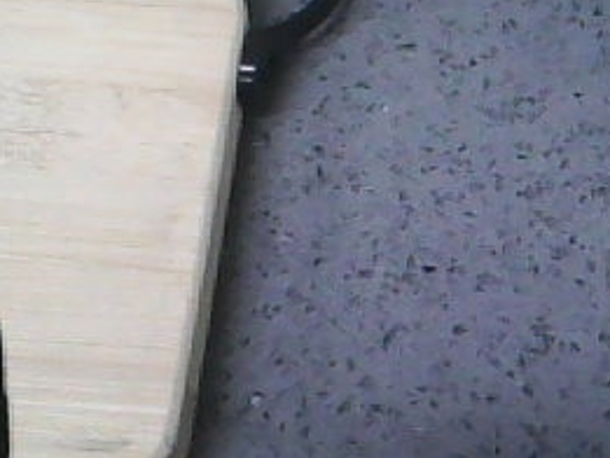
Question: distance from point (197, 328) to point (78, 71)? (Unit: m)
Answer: Close to 0.064 metres.

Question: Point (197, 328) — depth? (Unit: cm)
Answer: Point (197, 328) sits about 23.7 centimetres away.

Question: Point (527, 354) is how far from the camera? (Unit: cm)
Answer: Roughly 24.5 centimetres.

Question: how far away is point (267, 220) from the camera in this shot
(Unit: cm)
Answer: About 25.9 centimetres.

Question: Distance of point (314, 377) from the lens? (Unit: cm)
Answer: That's 24.7 centimetres.

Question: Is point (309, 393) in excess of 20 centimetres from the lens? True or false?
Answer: true

